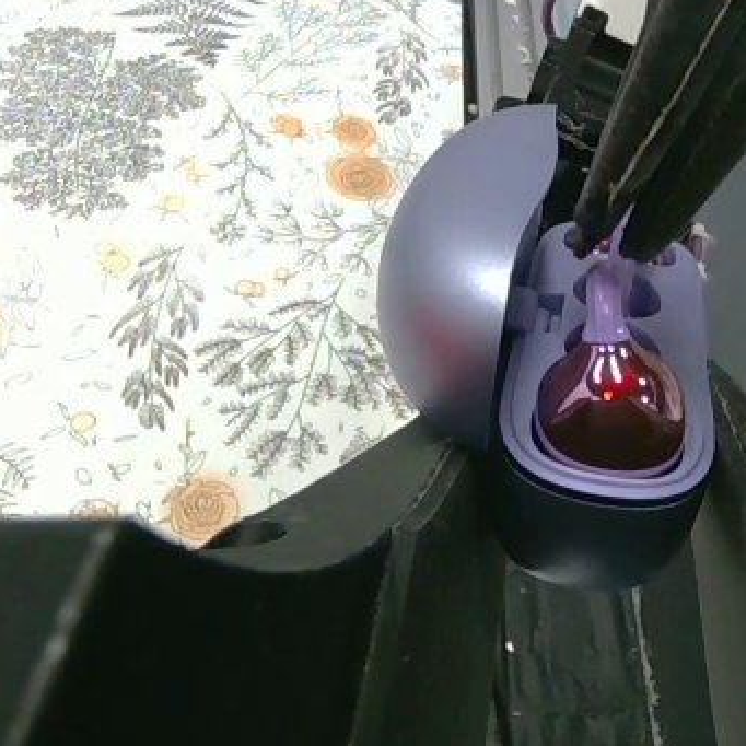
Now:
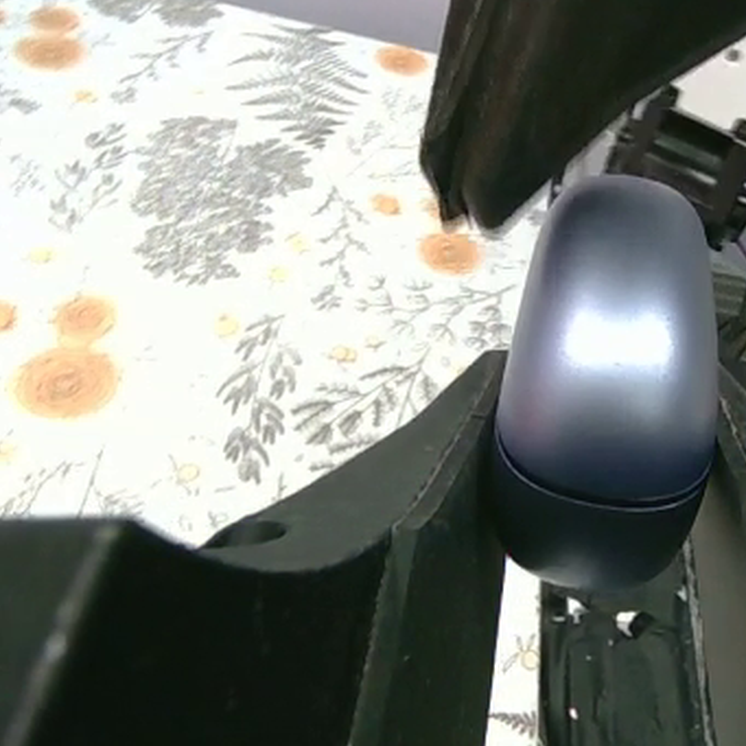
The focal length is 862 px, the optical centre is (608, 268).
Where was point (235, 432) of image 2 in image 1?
[133, 375]
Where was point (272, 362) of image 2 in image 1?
[171, 298]
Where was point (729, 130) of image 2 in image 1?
hidden
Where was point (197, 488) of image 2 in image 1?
[94, 439]
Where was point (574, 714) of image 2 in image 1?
[510, 647]
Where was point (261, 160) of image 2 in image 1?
[146, 77]
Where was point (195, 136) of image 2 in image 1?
[67, 50]
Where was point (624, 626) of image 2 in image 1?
hidden
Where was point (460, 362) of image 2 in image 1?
[378, 295]
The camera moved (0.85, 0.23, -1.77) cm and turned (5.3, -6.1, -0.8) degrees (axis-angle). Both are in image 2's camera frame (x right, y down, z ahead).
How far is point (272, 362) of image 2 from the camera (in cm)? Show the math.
In image 1: (171, 298)
Lens distortion: small
Corrected for the turn = (171, 298) rotated by (-5.3, 6.1, 0.8) degrees = (277, 370)
Parallax in y = 370 − 362 = 8 px, too small to triangulate
Estimated depth ≈ 44.9 cm
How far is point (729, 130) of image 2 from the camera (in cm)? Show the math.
In image 1: hidden, so can't triangulate
Estimated depth ≈ 45.0 cm
